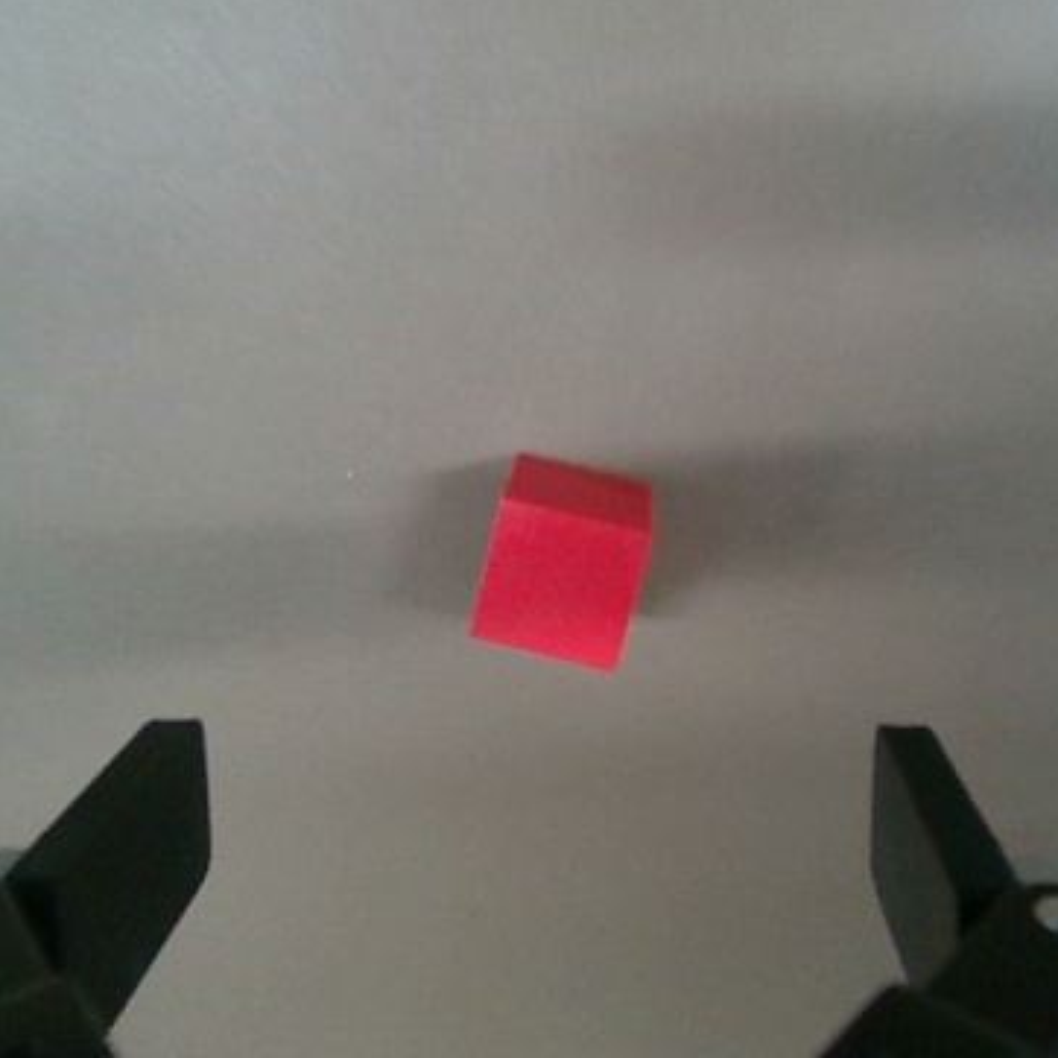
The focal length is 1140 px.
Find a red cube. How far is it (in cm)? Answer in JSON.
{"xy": [568, 553], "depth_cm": 25.4}
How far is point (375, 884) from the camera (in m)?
0.298
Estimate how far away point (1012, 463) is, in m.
0.280
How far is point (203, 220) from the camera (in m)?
0.269
